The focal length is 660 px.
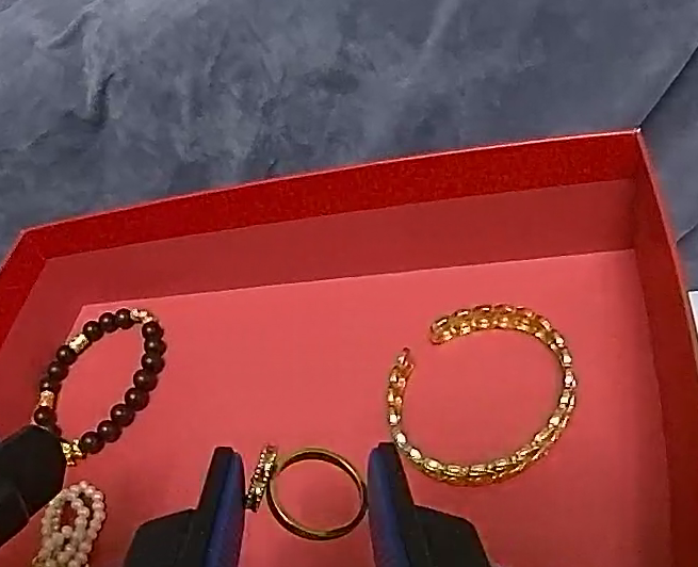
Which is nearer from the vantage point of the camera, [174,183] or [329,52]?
[329,52]

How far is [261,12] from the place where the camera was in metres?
0.565

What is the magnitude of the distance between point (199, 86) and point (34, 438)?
0.530 metres

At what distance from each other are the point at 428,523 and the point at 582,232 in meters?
0.139

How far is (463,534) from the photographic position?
0.311 ft

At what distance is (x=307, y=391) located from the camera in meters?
0.215

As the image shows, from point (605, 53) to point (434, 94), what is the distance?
0.160 meters

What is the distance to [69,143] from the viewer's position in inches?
26.68

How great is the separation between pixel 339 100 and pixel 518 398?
0.459 meters

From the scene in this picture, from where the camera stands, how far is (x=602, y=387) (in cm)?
18.1

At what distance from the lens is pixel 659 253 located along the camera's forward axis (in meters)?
0.163

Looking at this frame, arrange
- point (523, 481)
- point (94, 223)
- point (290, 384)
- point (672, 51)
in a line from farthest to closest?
point (672, 51), point (94, 223), point (290, 384), point (523, 481)

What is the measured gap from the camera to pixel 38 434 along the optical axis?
5.64 inches

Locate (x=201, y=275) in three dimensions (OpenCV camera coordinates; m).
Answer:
(-0.057, -0.003, 0.252)

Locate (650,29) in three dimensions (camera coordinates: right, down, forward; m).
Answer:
(0.263, -0.218, 0.494)

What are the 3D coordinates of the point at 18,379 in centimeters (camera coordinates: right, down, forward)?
(-13.3, 3.9, 23.9)

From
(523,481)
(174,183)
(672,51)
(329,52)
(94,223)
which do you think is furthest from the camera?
(174,183)

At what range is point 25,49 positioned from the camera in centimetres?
64.7

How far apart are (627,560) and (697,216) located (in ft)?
1.664

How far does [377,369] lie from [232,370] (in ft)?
0.178

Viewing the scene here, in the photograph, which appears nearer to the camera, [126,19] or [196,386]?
[196,386]

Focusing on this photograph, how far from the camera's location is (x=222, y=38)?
58.3 centimetres

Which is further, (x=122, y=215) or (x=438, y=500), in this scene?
(x=122, y=215)
